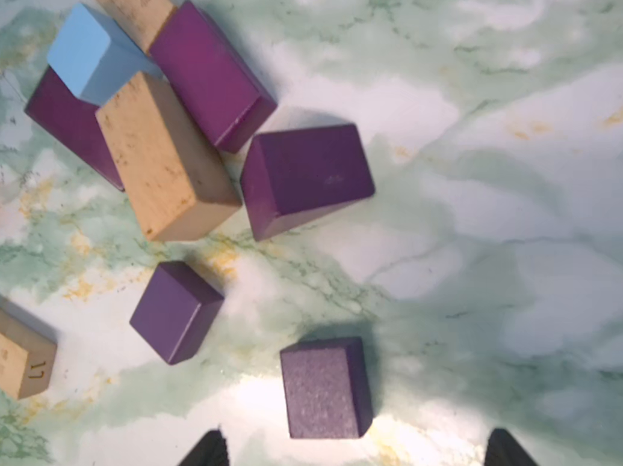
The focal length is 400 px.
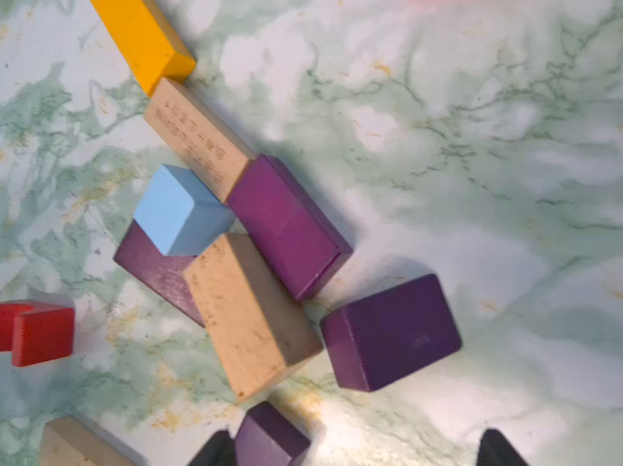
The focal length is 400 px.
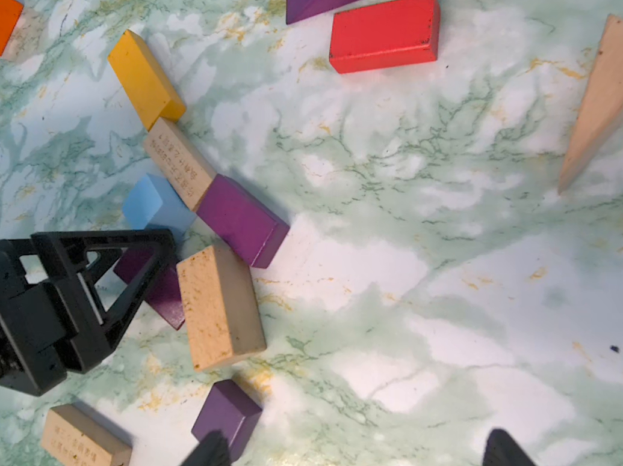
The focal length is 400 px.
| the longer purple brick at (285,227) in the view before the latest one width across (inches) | 1.3 |
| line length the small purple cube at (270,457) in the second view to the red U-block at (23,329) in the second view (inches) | 6.5 |
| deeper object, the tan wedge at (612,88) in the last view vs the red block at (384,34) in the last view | red block |
